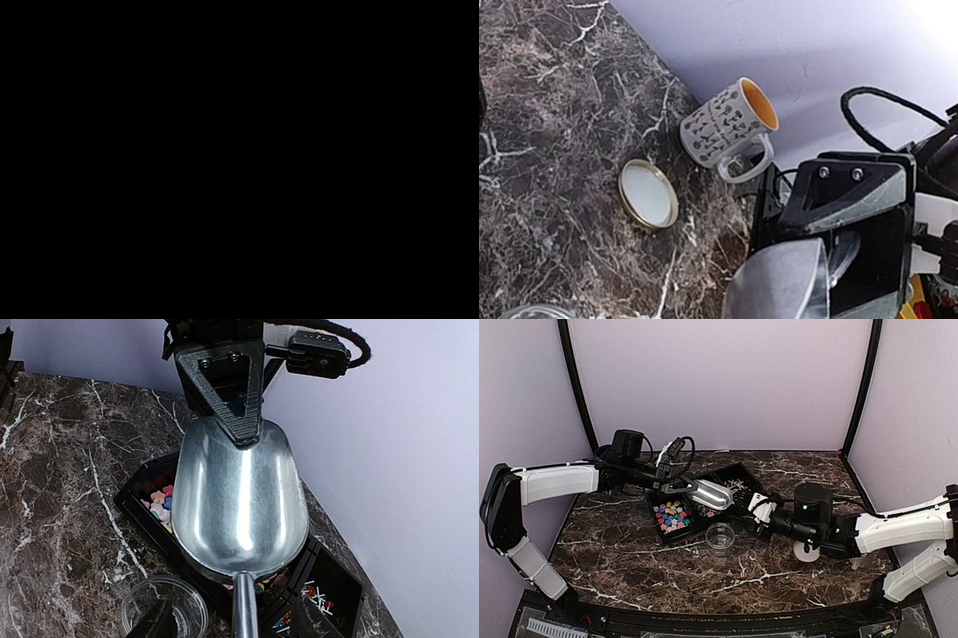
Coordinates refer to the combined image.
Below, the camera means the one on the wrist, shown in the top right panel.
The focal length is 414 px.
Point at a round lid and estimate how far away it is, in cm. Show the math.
Pixel: (648, 193)
Edges: (630, 160), (663, 228)
Span in pixels = √((663 − 630)² + (228 − 160)²) = 76 px
True span ≈ 8.7 cm
Depth = focal length × true span ÷ span in pixels = 414 × 8.7 ÷ 76 = 47.4 cm
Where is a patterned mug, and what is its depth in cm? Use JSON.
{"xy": [726, 128], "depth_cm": 55.0}
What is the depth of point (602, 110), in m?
0.483
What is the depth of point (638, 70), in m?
0.593
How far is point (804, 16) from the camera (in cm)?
64.8
